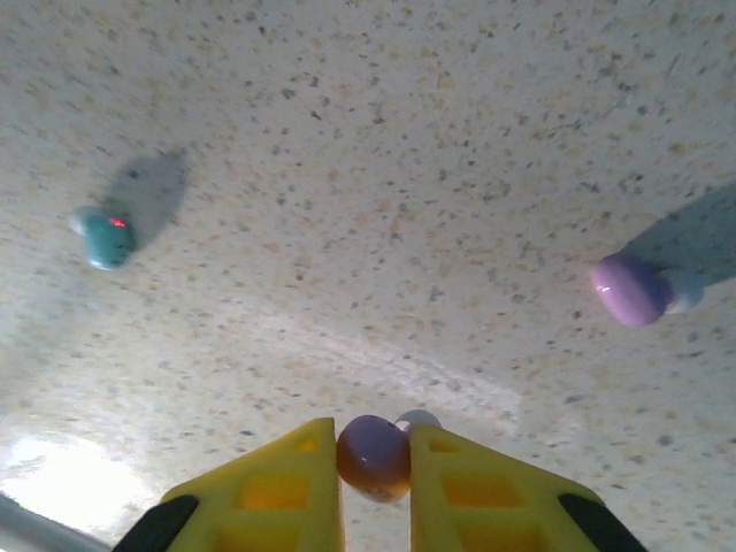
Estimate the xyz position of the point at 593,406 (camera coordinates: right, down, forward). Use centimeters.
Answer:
(7.0, 3.9, 14.0)

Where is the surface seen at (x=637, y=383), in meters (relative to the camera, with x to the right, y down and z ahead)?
(0.081, 0.031, 0.135)

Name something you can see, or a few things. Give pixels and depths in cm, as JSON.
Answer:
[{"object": "pink bud", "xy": [373, 458], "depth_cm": 8.1}, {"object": "teal bud", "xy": [106, 239], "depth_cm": 16.7}, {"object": "table", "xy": [380, 173], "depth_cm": 14.3}]

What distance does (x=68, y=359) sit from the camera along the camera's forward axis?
0.667ft

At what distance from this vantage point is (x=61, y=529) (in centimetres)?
23.5

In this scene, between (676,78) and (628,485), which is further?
(628,485)

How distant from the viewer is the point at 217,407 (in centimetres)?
18.4

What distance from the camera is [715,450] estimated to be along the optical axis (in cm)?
13.3

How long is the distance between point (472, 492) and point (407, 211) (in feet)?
0.30

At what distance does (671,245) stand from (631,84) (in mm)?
45

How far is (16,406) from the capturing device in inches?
8.73

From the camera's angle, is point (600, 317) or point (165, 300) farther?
point (165, 300)

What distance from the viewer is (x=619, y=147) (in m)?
0.12

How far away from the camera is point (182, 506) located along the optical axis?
0.199 ft

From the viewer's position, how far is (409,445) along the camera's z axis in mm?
81

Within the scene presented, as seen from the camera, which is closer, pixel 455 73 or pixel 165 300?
pixel 455 73

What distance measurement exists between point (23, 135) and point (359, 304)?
155 mm

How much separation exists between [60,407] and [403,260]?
18.4 centimetres
